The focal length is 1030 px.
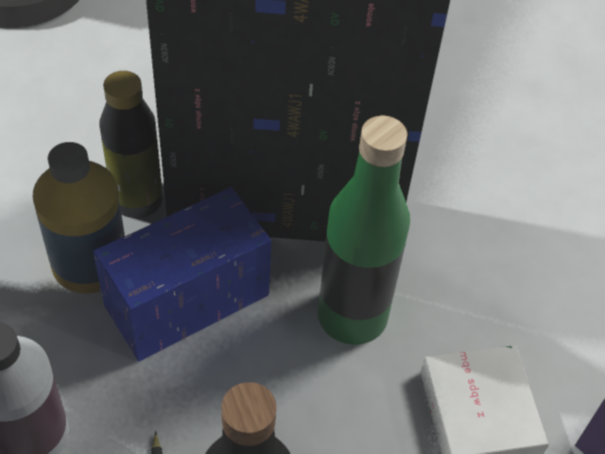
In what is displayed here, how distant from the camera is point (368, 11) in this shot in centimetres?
68.9

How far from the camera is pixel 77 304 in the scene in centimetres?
85.9

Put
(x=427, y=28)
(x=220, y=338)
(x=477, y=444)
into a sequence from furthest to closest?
(x=220, y=338) > (x=477, y=444) > (x=427, y=28)

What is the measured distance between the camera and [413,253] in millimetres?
906

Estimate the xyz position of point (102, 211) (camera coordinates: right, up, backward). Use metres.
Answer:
(-0.154, 0.012, -0.793)

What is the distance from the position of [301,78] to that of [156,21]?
11.1 centimetres

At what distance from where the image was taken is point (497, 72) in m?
1.043

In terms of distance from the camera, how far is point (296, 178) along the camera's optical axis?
0.838 metres

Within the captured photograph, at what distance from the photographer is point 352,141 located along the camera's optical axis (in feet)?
2.615

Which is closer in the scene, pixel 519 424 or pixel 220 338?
pixel 519 424

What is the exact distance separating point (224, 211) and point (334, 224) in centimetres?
11.4

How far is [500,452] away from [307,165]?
0.267 m

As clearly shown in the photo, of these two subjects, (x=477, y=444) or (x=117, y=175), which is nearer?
(x=477, y=444)

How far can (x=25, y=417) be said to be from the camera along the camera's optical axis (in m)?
0.707

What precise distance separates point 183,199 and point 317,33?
225 mm

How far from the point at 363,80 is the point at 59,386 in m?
0.339

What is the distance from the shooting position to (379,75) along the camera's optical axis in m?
0.737

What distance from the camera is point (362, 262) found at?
29.58 inches

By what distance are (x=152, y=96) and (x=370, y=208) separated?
0.360m

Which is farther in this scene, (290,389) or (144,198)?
(144,198)

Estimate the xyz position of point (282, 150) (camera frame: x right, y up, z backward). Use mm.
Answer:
(-16, 60, -811)

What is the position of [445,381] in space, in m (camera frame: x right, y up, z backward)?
(0.112, -0.121, -0.803)

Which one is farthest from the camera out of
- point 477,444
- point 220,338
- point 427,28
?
point 220,338
